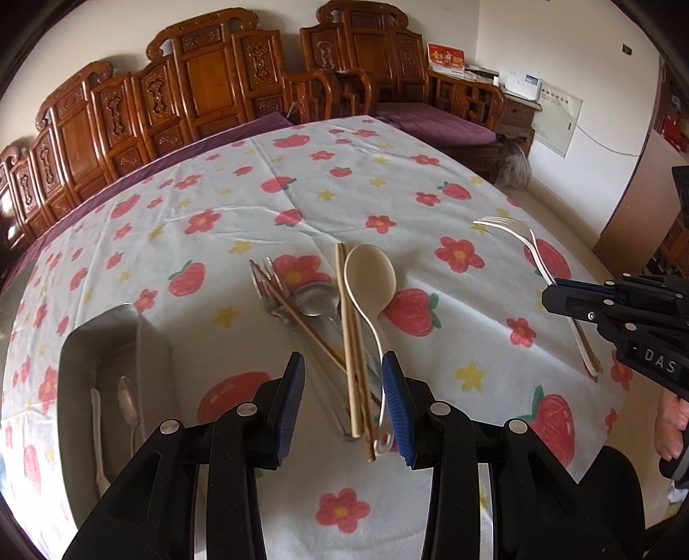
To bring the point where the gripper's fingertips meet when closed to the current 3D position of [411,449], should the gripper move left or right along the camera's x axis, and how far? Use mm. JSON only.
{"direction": "right", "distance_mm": 19}

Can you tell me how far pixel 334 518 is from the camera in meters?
0.129

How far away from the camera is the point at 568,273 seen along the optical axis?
0.257 m

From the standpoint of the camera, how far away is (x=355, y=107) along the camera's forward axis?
2.432 ft

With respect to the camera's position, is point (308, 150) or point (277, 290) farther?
point (308, 150)

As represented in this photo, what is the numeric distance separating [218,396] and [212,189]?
0.337 metres

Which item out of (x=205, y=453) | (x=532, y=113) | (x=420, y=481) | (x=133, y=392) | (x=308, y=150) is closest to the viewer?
(x=205, y=453)

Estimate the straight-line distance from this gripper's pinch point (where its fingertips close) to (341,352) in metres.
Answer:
0.077

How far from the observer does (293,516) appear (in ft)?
0.426

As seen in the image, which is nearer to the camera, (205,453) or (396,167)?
(205,453)

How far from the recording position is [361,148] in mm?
447

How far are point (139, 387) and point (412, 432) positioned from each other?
0.171 metres

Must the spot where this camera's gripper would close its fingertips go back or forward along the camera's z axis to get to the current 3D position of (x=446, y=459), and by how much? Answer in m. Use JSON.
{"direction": "back", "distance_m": 0.077}

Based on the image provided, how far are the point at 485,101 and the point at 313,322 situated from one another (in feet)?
4.427

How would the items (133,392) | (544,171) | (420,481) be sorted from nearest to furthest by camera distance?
(420,481), (133,392), (544,171)

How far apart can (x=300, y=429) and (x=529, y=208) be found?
5.542 ft

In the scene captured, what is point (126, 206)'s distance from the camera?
38.4cm

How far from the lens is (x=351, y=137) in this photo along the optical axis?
0.488 meters

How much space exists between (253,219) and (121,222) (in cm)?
30.2

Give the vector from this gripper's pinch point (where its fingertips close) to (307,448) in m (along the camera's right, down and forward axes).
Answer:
(-0.025, 0.074, 0.031)

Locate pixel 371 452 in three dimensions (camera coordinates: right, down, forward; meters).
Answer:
(0.018, 0.102, 0.148)

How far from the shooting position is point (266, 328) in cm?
22.1

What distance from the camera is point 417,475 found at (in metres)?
0.147

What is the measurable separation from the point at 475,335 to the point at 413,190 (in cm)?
23.2

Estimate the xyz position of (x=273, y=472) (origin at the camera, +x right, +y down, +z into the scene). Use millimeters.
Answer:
(-50, 125, 149)

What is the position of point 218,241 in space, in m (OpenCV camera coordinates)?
(-0.152, -0.063, 0.293)

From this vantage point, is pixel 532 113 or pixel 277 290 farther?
pixel 532 113
